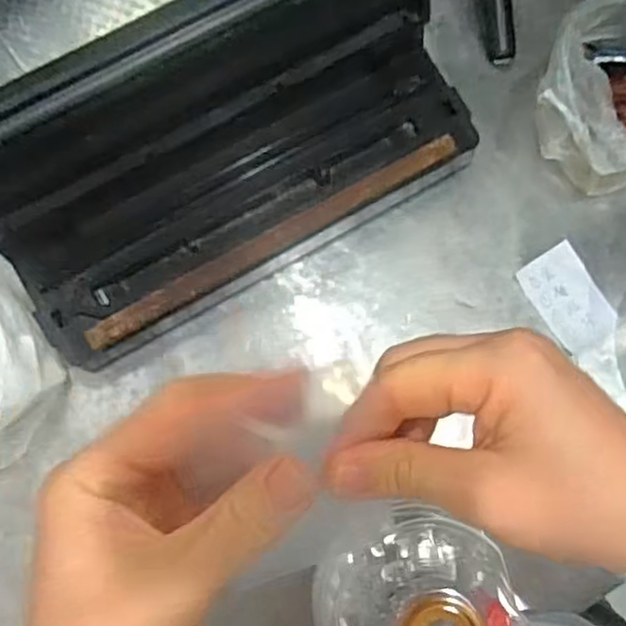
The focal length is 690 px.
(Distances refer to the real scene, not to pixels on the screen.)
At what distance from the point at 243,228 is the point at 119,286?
10.8 centimetres

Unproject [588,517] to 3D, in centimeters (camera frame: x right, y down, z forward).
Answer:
(8.8, 6.5, 20.5)

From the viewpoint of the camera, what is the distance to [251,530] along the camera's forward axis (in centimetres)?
20.2

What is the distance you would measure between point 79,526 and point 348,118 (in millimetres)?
461

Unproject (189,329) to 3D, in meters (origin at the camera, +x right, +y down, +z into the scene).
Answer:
(-0.097, 0.018, 0.581)

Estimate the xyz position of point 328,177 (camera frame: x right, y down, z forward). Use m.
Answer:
(0.016, -0.103, 0.598)

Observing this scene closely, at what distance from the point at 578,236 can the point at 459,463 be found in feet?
1.412

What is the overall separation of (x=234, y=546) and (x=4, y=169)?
0.403 metres

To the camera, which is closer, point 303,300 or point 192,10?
point 192,10

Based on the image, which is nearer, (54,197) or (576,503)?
(576,503)

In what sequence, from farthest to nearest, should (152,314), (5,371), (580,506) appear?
(152,314) > (5,371) > (580,506)

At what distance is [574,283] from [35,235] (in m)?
0.424

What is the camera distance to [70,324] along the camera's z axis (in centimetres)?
56.7

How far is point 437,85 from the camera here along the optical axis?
1.956ft

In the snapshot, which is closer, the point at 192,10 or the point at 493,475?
the point at 493,475

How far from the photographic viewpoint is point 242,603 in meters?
0.523

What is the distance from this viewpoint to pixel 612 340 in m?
0.569

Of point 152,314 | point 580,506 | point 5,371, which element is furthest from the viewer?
point 152,314

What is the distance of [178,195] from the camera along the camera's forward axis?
0.598 metres

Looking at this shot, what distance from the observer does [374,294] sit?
58.7 cm

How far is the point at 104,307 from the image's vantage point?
0.578 meters

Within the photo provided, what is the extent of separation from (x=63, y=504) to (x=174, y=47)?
1.230ft

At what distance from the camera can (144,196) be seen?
0.587 m
